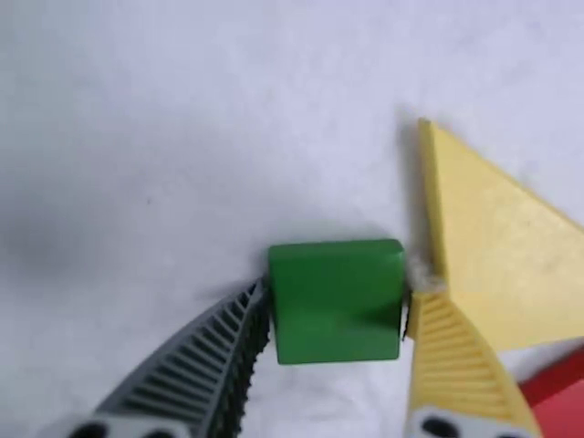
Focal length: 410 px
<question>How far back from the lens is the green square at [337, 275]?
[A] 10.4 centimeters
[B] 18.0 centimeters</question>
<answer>[A] 10.4 centimeters</answer>
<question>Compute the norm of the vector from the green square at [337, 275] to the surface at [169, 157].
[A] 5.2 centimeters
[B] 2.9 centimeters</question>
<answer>[A] 5.2 centimeters</answer>
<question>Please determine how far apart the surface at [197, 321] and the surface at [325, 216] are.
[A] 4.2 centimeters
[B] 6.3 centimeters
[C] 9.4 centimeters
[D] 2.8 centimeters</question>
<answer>[A] 4.2 centimeters</answer>
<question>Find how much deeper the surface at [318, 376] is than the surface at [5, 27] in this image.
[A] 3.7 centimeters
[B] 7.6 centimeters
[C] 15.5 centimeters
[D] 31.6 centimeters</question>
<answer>[A] 3.7 centimeters</answer>
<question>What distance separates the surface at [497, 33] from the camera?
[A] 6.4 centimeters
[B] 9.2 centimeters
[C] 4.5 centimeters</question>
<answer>[B] 9.2 centimeters</answer>
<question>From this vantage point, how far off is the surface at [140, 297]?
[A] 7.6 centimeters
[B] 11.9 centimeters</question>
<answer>[B] 11.9 centimeters</answer>
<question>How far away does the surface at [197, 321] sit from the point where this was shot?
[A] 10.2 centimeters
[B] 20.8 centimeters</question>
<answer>[A] 10.2 centimeters</answer>
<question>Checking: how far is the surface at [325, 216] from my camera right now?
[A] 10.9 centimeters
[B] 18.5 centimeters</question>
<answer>[A] 10.9 centimeters</answer>
